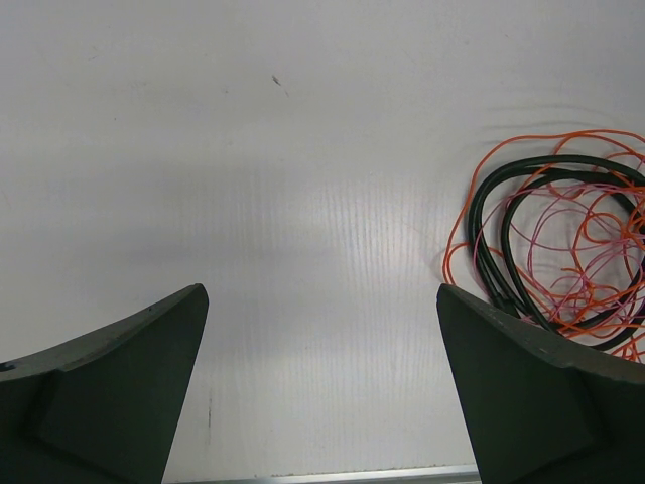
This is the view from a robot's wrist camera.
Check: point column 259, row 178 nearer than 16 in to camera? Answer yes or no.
Yes
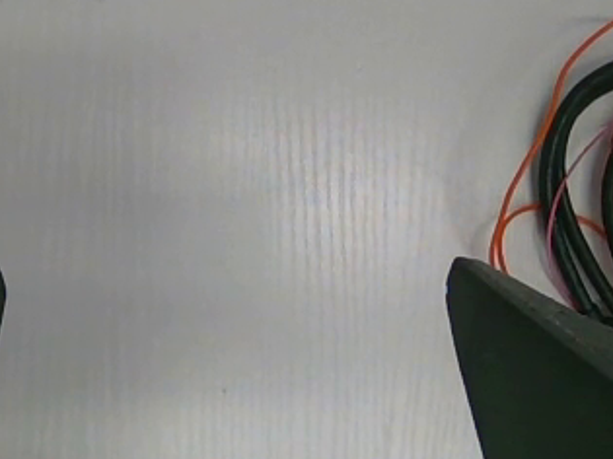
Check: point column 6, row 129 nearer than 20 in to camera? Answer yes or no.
Yes
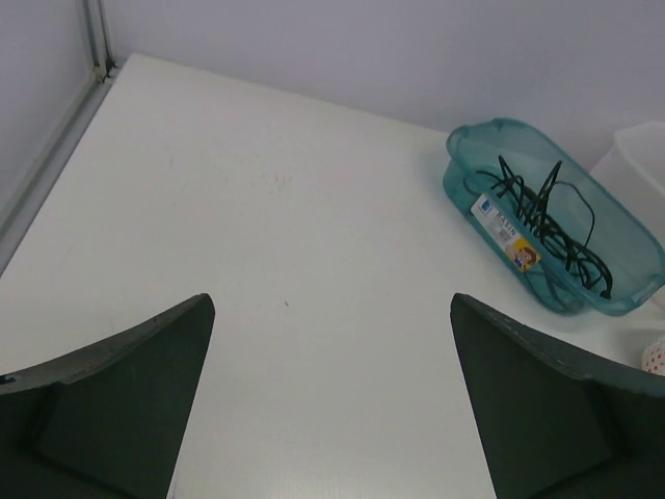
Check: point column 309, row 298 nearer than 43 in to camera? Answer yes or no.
Yes
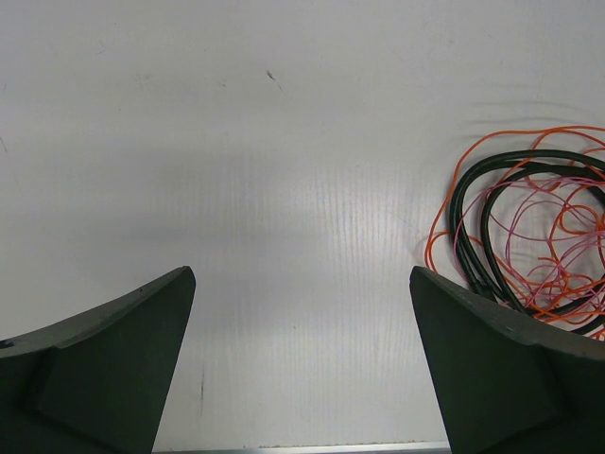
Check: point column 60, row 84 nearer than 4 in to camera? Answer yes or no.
No
